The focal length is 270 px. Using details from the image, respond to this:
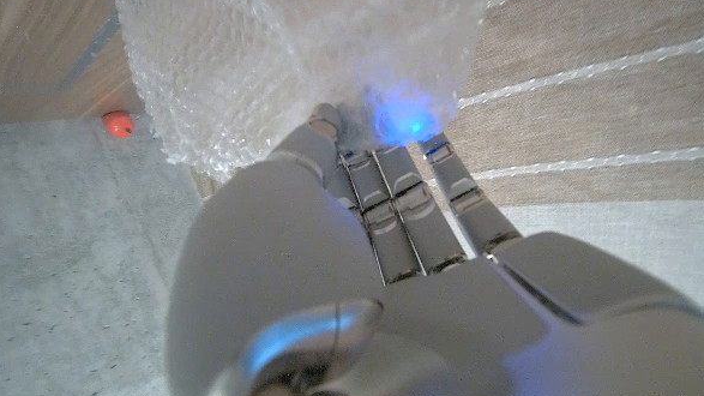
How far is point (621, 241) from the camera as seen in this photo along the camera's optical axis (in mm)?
357

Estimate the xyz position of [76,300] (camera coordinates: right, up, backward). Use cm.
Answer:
(-66.6, -22.9, -64.3)

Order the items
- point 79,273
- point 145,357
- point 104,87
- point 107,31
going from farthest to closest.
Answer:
point 145,357 > point 79,273 > point 104,87 > point 107,31

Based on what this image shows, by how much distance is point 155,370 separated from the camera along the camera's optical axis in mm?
753

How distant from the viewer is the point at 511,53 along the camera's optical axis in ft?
1.190

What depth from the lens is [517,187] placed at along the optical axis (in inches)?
15.86

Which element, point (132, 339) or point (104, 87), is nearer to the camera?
point (104, 87)

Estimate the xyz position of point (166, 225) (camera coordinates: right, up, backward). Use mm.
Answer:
(-572, -78, -827)

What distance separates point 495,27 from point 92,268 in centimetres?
98.0

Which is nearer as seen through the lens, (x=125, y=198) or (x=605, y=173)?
(x=605, y=173)

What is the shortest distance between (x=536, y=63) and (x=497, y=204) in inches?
7.32

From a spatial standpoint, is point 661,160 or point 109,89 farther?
point 109,89

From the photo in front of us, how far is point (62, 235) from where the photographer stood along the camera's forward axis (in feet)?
2.104

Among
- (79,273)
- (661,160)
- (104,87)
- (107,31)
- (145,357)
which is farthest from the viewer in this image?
(145,357)

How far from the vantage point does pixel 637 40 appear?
0.302 metres

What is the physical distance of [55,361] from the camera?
0.601 metres

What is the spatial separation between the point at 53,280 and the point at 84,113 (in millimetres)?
365

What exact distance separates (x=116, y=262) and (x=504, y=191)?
93.8 centimetres

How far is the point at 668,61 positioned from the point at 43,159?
111.6cm

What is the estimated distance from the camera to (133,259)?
752mm

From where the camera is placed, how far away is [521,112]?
0.375m

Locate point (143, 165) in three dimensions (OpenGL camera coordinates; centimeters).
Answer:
(-61.2, 8.7, -79.6)

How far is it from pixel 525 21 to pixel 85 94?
77.3 cm
